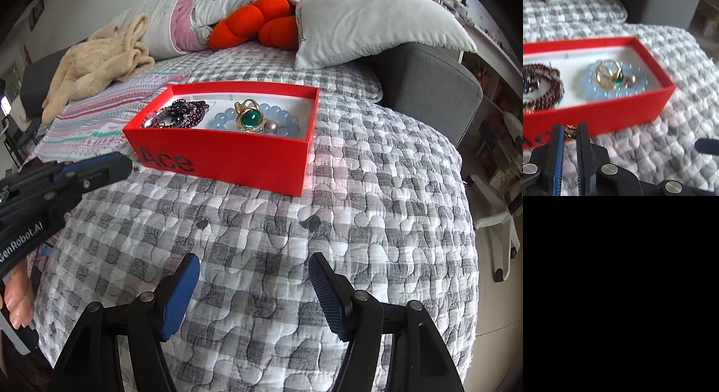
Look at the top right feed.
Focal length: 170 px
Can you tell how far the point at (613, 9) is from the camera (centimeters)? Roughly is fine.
45 cm
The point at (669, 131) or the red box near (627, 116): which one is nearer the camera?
the red box near (627, 116)
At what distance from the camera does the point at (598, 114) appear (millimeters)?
179 mm
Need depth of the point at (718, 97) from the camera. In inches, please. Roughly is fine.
13 in
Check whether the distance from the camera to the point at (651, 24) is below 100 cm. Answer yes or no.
yes
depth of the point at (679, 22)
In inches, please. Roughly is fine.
20 in
